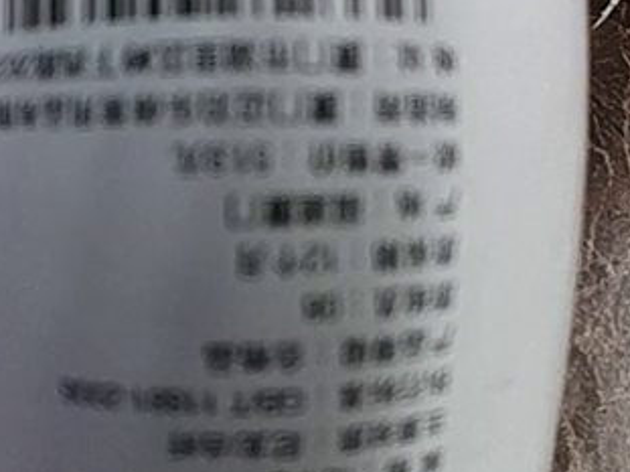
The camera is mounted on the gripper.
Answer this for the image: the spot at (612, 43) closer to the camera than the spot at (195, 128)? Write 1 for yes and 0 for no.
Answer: 0
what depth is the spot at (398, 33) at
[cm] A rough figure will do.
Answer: 4 centimetres
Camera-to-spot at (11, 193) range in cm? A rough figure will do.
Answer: 5 centimetres
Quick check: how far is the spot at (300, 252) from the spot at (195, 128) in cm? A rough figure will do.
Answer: 1 centimetre
